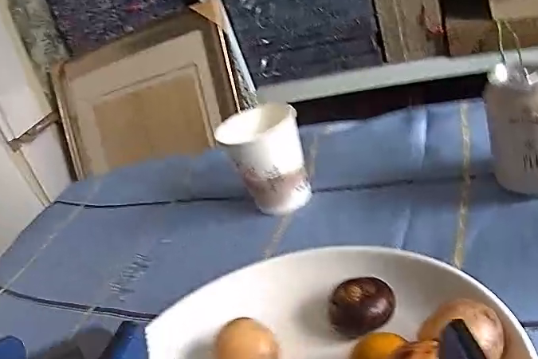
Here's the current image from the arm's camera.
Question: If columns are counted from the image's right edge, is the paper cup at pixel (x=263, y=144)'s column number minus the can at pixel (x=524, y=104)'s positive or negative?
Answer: positive

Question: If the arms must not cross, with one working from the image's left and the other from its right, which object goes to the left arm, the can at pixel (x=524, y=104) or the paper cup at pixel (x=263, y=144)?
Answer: the paper cup

